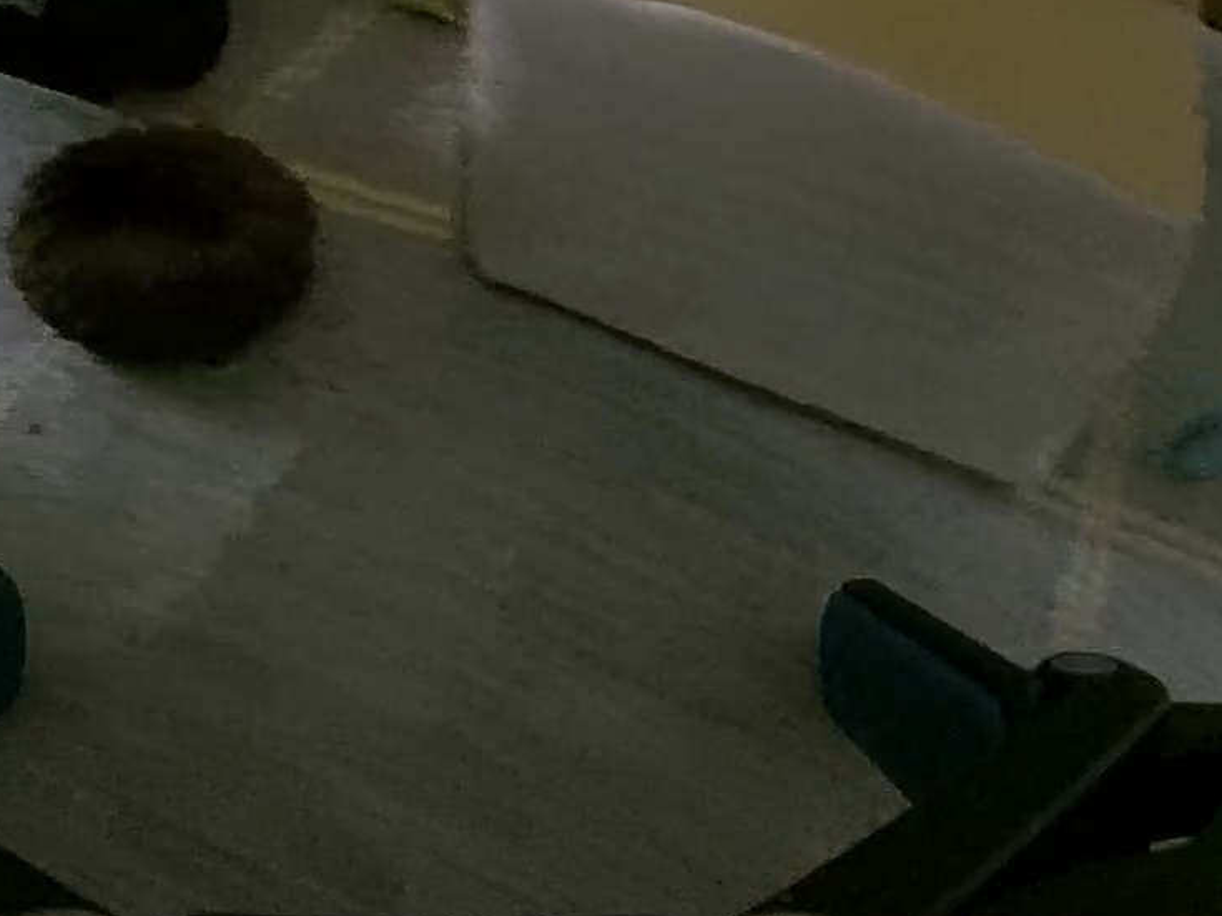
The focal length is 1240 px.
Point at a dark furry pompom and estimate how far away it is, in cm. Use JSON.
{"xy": [158, 241], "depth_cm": 18.0}
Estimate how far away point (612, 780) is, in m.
0.140
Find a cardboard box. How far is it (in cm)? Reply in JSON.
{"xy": [833, 107], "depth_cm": 13.8}
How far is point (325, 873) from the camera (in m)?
0.132
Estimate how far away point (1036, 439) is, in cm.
15.5
